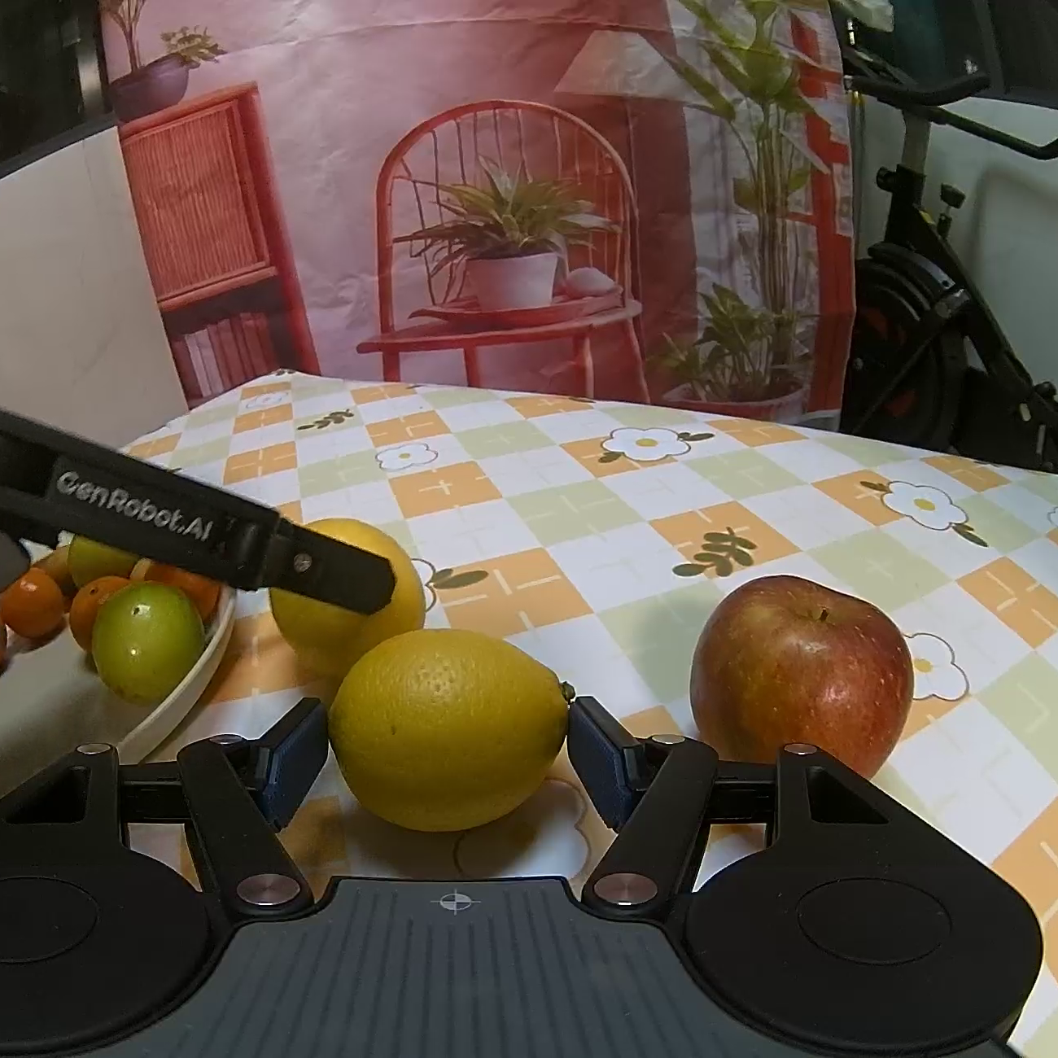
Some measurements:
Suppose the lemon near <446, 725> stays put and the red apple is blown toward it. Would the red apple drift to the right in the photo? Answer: No
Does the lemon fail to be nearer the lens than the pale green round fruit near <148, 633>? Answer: No
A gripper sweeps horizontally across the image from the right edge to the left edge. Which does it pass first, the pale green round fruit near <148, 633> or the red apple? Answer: The red apple
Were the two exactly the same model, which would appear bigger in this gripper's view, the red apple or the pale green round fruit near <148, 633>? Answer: The red apple
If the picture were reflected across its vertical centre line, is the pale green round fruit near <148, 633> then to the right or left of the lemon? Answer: Right
